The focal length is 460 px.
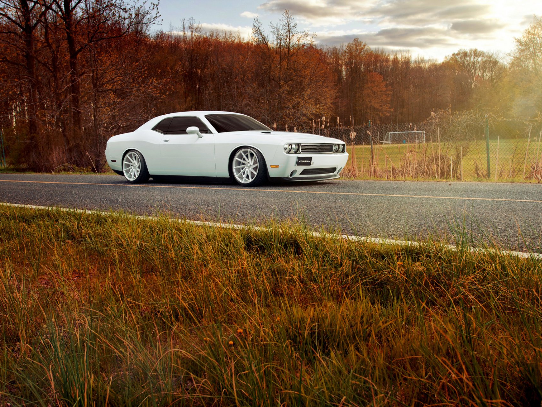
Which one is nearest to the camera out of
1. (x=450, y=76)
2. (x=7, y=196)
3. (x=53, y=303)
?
(x=53, y=303)

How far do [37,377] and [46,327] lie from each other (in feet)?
1.65

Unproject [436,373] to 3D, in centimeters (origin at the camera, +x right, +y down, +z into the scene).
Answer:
(55, 57, 153)

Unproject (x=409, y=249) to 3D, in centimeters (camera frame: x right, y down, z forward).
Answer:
(91, 30, 303)

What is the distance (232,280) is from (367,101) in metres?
72.5

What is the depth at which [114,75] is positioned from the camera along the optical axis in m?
21.1

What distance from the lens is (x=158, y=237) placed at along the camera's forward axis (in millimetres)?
3663

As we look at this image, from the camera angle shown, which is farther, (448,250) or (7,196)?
(7,196)

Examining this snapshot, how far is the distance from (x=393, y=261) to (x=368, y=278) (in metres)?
0.33

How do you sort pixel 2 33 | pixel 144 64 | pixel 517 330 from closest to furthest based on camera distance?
pixel 517 330 < pixel 2 33 < pixel 144 64

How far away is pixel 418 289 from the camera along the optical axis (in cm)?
241

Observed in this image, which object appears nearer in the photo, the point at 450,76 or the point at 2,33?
the point at 2,33

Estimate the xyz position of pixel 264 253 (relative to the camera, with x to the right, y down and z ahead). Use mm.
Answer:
(-47, 360, 3289)

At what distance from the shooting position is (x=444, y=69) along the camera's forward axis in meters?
78.7

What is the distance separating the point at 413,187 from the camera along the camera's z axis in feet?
26.0

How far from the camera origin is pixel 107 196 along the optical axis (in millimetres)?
7421

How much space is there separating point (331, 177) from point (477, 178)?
3910 mm

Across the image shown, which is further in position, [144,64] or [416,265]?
[144,64]

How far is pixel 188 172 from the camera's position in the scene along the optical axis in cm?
937

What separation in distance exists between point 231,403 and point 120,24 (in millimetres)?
21658

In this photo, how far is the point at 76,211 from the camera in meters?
5.16

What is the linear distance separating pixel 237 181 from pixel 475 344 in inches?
288

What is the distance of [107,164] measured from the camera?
68.3ft
